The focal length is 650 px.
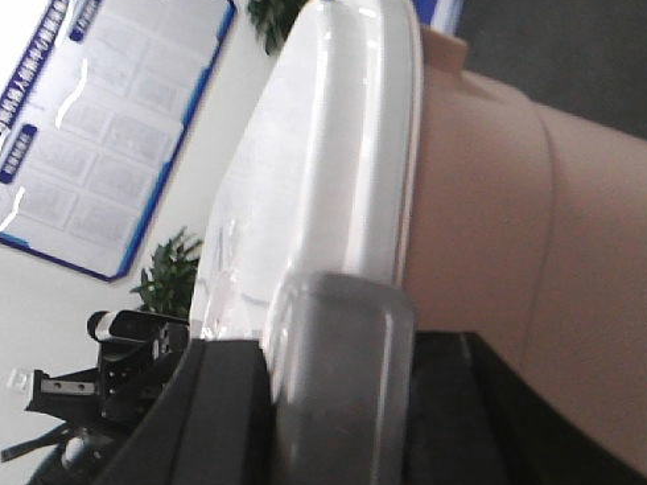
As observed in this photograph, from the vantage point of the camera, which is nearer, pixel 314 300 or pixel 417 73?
pixel 314 300

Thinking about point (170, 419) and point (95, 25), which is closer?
point (170, 419)

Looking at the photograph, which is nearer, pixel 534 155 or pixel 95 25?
pixel 534 155

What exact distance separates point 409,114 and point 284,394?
0.061m

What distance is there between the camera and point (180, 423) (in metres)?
0.088

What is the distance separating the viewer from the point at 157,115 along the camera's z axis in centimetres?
265.5

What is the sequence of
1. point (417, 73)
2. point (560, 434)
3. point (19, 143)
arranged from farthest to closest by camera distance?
point (19, 143), point (417, 73), point (560, 434)

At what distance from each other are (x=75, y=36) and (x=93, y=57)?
0.348 feet

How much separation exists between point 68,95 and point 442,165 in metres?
2.712

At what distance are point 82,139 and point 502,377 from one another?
2.699 meters

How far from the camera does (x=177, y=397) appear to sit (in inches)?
3.66

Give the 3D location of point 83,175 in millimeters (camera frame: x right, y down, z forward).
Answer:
(-937, -266, 2564)

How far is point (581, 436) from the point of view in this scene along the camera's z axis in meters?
0.084

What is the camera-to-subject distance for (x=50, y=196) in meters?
2.526

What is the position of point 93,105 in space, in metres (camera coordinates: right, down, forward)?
(-0.918, -0.550, 2.596)

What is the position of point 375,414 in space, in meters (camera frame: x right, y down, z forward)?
(0.007, 0.024, 0.094)

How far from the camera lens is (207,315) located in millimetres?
211

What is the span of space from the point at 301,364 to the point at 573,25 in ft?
1.815

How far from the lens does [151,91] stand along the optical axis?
104.49 inches

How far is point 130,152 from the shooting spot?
2.614 m

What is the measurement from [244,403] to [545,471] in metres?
0.039

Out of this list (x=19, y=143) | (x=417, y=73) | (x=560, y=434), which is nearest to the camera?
(x=560, y=434)

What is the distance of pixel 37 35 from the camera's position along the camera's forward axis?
256.3 cm
